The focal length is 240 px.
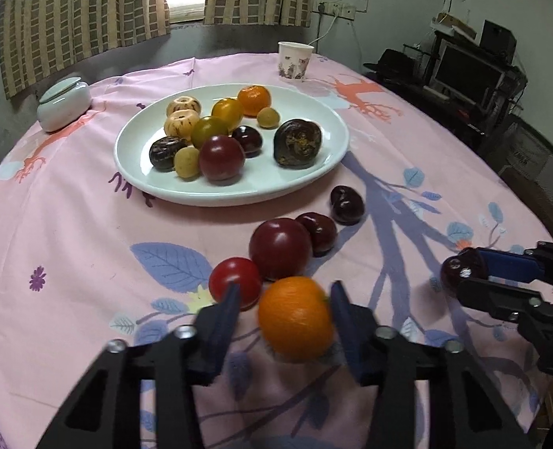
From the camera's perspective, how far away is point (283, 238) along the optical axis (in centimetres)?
14.0

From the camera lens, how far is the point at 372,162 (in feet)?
0.836

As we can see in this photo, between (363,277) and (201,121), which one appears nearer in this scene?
(363,277)

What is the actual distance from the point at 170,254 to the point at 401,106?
0.460m

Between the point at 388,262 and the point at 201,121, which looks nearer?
the point at 388,262

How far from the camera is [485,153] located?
0.585m

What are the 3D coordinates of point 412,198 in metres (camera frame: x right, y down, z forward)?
(0.140, -0.027, 0.221)

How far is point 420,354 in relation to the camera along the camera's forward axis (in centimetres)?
6.5

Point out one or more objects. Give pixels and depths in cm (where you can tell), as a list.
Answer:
- big dark red plum (280, 249): 13.6 cm
- white plate (245, 197): 16.3 cm
- mesh chair (540, 172)
- paper cup (295, 61): 39.3 cm
- monitor (467, 74)
- small red tomato (235, 280)

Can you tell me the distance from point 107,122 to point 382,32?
145.5 cm

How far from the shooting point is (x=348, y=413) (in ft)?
0.322

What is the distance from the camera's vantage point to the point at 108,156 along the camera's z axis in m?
0.237

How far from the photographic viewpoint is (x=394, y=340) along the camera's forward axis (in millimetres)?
69

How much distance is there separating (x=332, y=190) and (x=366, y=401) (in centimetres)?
16.1

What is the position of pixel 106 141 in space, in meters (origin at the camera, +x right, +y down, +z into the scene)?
(-0.236, -0.114, 0.258)

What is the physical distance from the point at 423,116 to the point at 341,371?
1.487 feet

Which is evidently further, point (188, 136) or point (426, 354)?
point (188, 136)

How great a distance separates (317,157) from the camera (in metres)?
0.238
